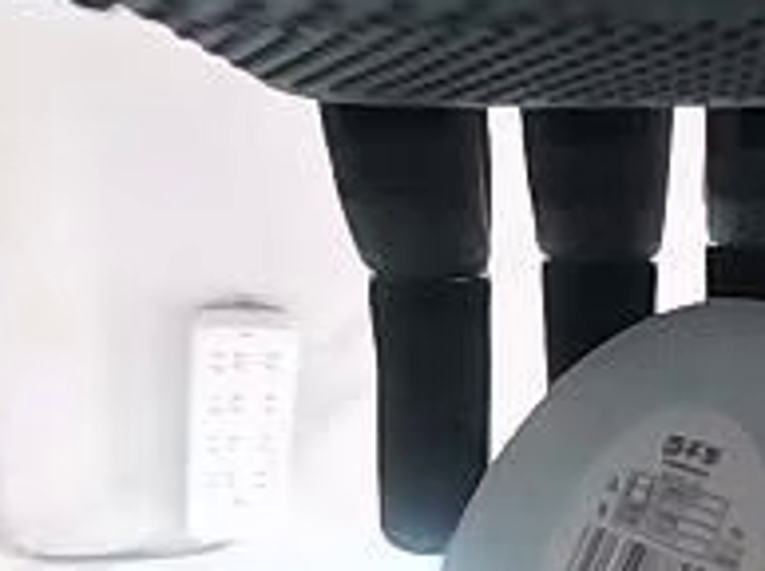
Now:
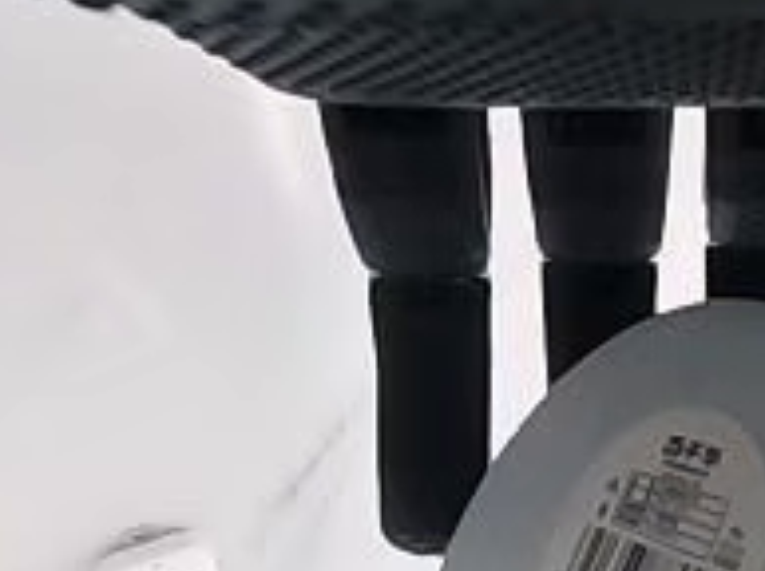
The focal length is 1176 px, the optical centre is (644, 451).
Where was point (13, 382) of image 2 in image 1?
[177, 129]
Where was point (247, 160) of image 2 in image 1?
hidden
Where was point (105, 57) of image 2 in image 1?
out of view
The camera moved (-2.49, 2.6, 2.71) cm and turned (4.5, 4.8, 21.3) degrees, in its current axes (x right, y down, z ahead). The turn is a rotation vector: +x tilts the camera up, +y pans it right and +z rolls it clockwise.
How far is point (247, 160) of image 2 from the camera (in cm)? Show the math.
Same point in image 1: hidden, so can't triangulate
Estimated depth ≈ 73.1 cm
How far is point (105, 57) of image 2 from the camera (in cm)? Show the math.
Same point in image 1: out of view, so can't triangulate
Estimated depth ≈ 65.6 cm
